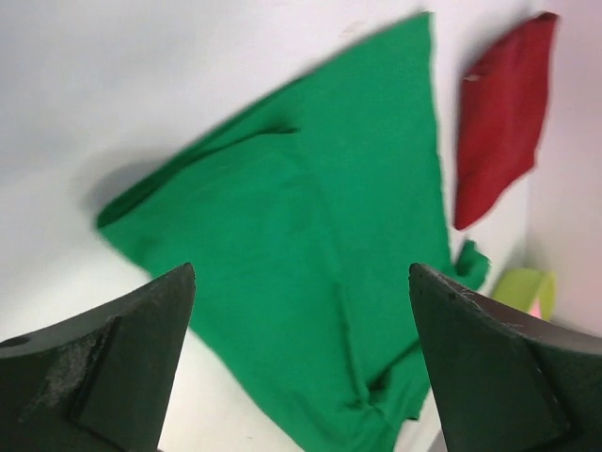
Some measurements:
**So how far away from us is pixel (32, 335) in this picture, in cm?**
8.0

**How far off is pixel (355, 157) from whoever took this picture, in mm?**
325

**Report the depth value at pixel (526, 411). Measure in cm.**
7.1

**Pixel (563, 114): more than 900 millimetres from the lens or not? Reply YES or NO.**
NO

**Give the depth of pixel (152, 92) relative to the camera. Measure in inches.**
7.8

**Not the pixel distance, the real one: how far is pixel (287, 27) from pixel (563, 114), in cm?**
55.8

